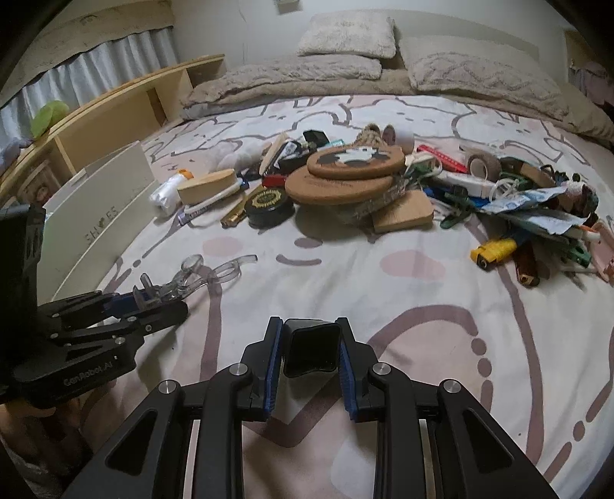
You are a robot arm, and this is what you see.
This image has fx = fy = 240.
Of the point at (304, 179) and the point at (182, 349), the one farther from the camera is the point at (304, 179).
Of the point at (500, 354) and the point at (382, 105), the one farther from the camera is the point at (382, 105).
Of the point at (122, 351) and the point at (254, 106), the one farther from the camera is the point at (254, 106).
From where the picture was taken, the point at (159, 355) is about 0.14 metres away.
